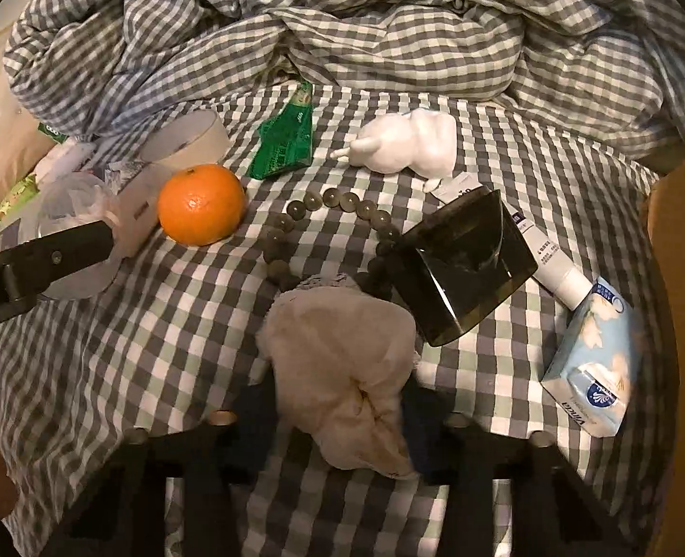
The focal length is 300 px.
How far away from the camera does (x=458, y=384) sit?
0.116 m

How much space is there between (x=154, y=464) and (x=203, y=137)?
9.07 inches

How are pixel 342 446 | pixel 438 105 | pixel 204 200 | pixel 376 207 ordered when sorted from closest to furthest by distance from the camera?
pixel 342 446 → pixel 204 200 → pixel 376 207 → pixel 438 105

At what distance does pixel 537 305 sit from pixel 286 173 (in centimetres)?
18.1

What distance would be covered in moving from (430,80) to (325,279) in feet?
0.722

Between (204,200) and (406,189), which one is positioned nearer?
(204,200)

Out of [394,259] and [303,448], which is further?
[394,259]

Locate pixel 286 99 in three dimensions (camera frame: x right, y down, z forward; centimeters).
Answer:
(-5.5, -17.9, 25.2)

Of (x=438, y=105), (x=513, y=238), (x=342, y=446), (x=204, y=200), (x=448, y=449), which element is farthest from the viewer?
(x=438, y=105)

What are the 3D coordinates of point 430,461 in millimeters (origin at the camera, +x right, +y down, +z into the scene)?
(23, 47, 63)

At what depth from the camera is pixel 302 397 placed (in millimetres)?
92

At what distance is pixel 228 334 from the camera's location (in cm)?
13.5

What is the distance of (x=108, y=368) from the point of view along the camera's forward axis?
0.415 feet

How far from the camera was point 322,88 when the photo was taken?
25.0 cm

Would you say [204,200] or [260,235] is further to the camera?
[260,235]

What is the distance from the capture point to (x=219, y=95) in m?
0.278

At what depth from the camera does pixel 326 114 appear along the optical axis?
0.755ft

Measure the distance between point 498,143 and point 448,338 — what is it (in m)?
0.181

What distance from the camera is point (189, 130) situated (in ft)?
0.803

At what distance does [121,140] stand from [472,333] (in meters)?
0.399

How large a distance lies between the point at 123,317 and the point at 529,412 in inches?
8.90

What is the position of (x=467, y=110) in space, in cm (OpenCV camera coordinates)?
(11.6, -15.6, 22.4)

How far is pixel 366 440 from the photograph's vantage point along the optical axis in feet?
0.295
